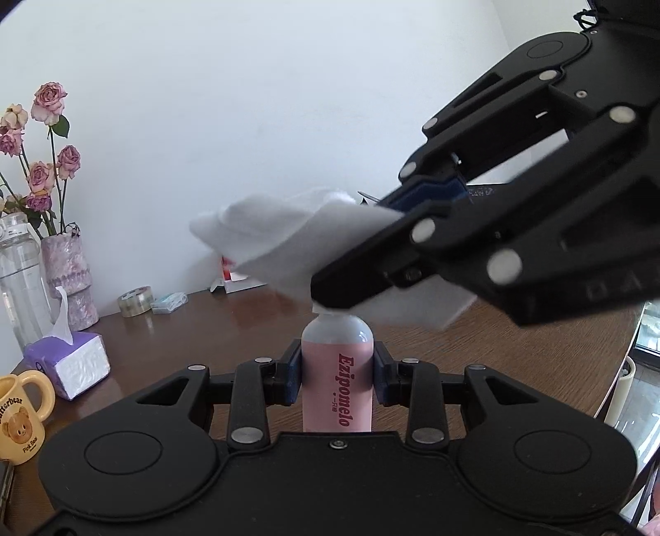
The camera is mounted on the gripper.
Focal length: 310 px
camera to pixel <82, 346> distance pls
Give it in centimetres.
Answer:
Close to 30.1 centimetres.
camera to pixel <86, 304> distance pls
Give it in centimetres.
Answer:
Close to 54.8 centimetres.
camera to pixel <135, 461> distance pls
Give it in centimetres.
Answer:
Close to 4.1 centimetres.
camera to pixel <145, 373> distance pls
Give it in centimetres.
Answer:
Close to 35.3 centimetres.
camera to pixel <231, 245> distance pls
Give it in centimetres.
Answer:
Close to 9.4 centimetres.
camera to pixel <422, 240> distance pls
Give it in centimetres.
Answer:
Close to 6.8 centimetres.
